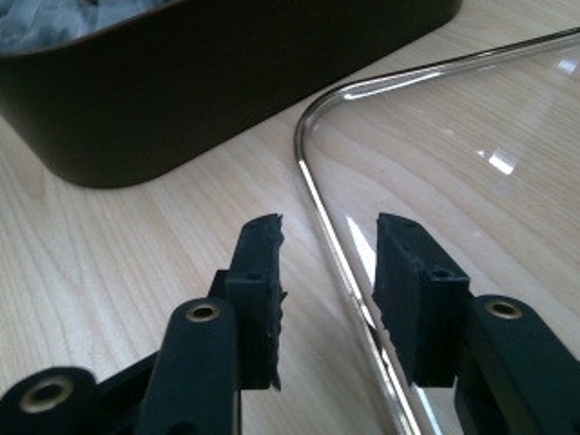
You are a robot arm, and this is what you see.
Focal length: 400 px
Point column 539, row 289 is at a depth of 12.7 cm.
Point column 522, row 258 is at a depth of 13.4 cm.
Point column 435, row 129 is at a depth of 17.0 cm.
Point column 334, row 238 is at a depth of 14.3 cm.
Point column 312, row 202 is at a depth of 15.4 cm.
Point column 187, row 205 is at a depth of 15.8 cm.
